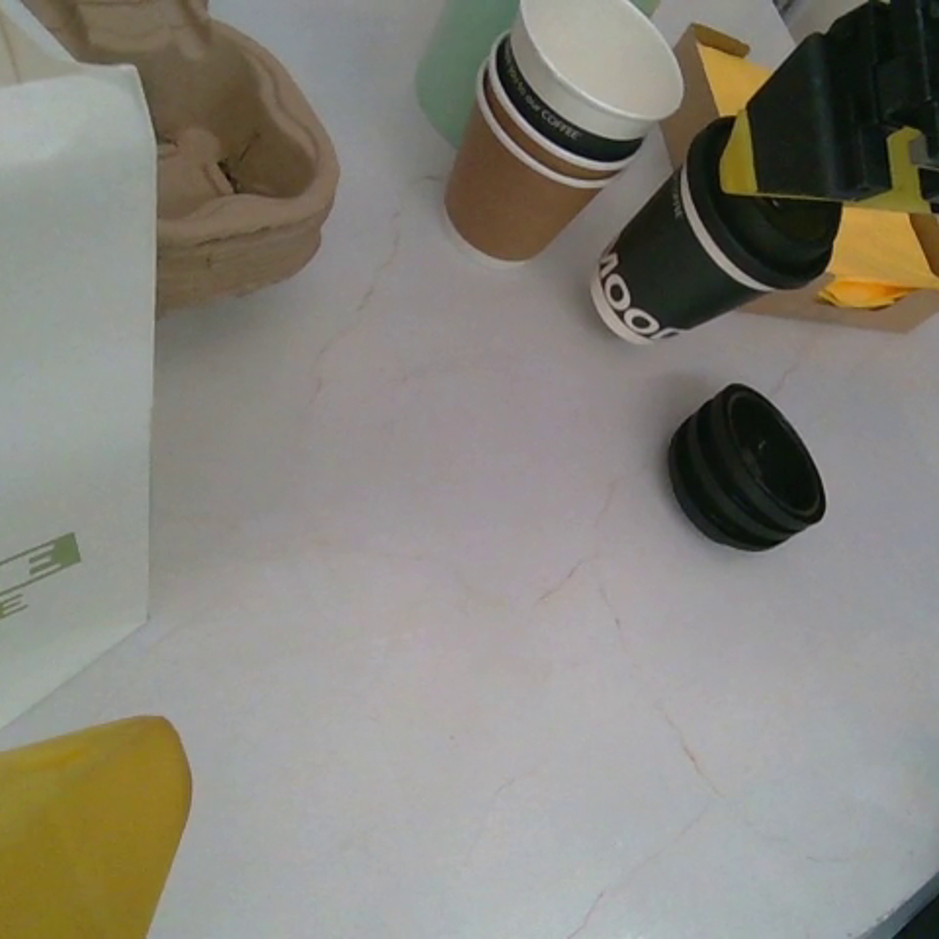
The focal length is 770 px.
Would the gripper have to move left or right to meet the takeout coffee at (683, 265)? I'd say right.
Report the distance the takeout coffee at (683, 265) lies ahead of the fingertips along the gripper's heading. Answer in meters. About 0.311 meters, forward only.
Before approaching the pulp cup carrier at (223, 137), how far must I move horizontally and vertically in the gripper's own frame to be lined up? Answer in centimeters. Go 15.0 centimeters left and 5.8 centimeters up.
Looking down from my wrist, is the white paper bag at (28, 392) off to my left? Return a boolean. true
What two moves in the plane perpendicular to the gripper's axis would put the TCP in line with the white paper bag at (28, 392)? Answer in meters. Move the gripper 0.080 meters left and 0.033 meters up.
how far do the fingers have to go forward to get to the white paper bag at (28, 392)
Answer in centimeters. Roughly 3.7 centimeters ahead of the tips.
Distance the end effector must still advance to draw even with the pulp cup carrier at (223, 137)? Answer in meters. 0.295 meters in the pointing direction.
